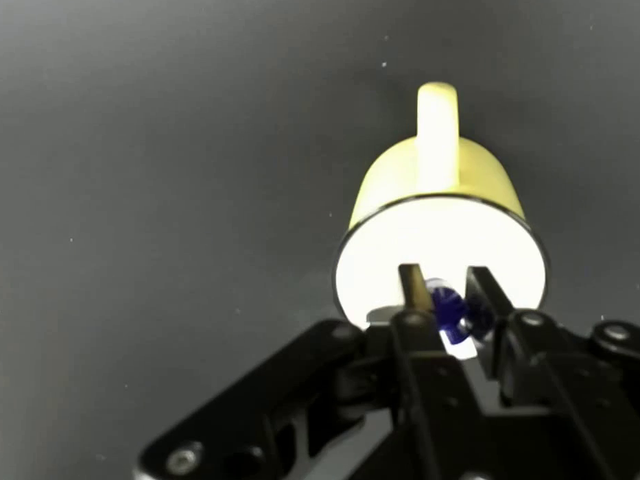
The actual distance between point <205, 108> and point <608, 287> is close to 28 centimeters.
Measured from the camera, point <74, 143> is 32 centimeters away.
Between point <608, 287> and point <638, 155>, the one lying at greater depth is point <608, 287>.
